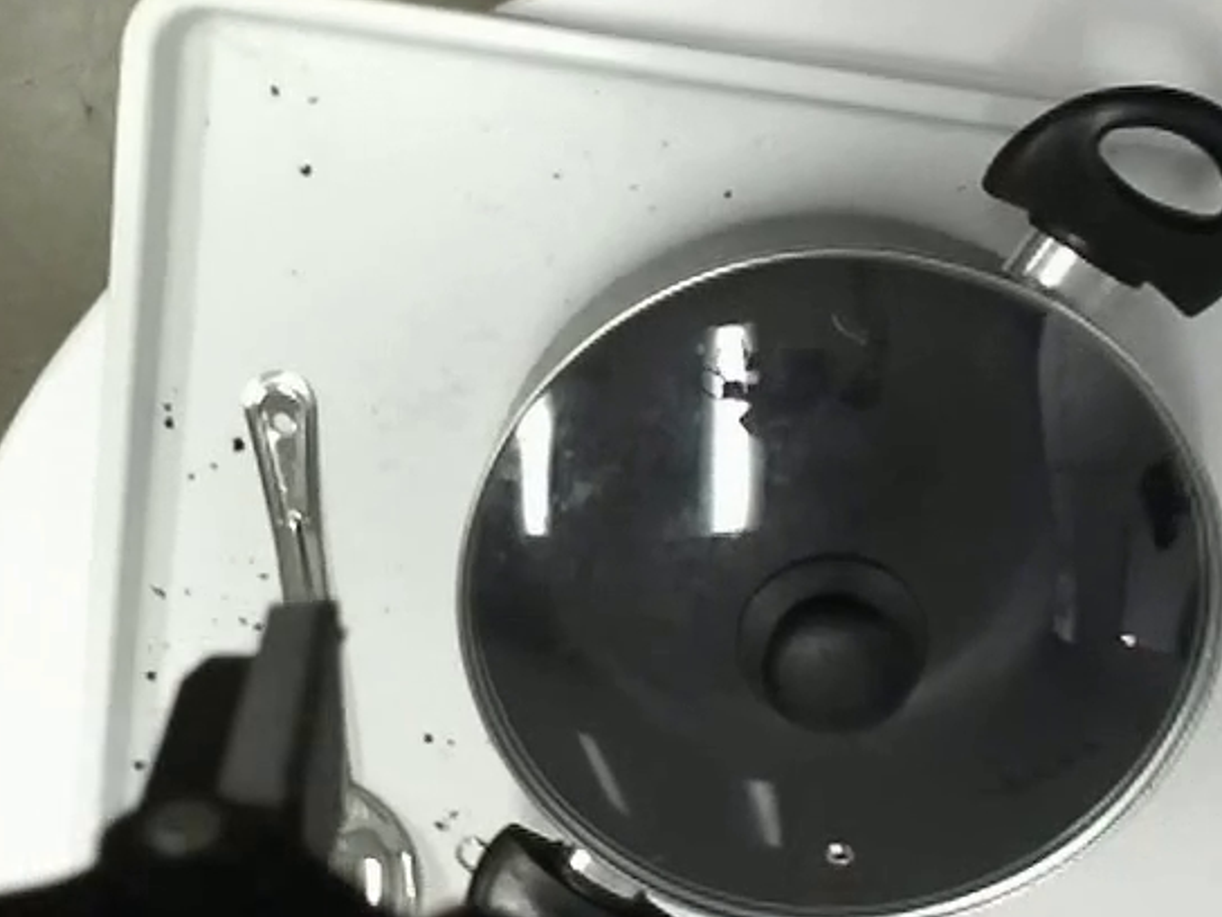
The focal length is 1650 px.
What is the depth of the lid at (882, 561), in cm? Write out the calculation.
Physical span ≈ 25.5 cm
Endpoints: (521, 774), (1152, 403)
Apparent span = sqrt((1152 - 521)^2 + (774 - 403)^2) = 732 px
Depth = focal length * physical span / apparent span = 1650 * 25.5 / 732 = 57.5 cm
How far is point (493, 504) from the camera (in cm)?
58.9
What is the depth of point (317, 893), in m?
0.109
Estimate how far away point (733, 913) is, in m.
0.597
